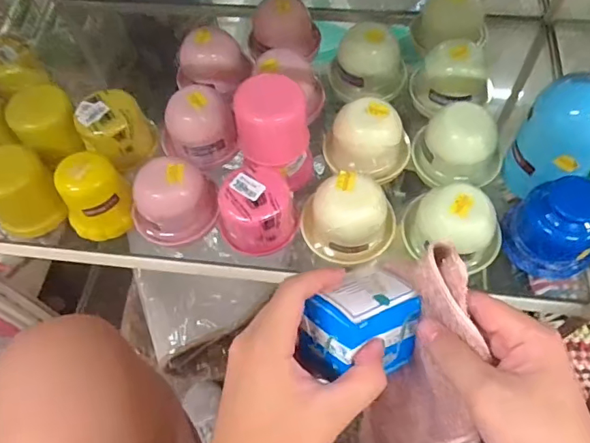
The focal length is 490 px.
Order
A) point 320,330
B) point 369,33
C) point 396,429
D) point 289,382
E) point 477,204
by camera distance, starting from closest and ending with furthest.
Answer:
1. point 289,382
2. point 320,330
3. point 396,429
4. point 477,204
5. point 369,33

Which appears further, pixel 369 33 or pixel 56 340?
pixel 369 33

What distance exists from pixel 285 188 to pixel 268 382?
217mm

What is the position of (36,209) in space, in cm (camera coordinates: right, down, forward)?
(-28.0, -1.3, 53.4)

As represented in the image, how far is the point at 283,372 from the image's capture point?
299 mm

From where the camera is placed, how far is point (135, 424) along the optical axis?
36.3 centimetres

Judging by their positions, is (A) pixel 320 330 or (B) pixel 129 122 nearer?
(A) pixel 320 330

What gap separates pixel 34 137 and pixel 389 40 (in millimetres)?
412

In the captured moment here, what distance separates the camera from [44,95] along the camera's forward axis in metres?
0.549

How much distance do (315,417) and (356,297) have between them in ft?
0.266

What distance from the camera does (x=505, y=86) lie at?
85.3 centimetres

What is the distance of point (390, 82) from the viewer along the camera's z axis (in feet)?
1.898

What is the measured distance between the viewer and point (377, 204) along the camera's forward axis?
1.491 ft

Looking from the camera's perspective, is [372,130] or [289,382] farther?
[372,130]

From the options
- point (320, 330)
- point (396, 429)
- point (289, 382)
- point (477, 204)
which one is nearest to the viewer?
point (289, 382)

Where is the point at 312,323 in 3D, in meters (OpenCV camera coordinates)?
(0.012, 0.072, 0.347)

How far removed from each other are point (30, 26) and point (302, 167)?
73.0 centimetres

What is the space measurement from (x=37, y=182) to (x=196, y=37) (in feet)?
0.788

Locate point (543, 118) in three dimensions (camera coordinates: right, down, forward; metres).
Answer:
(0.231, -0.095, 0.458)

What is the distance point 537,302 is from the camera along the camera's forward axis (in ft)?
1.567

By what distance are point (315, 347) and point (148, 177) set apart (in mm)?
242

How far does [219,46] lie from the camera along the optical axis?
0.576 metres

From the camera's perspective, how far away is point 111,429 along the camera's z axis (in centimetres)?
35.0
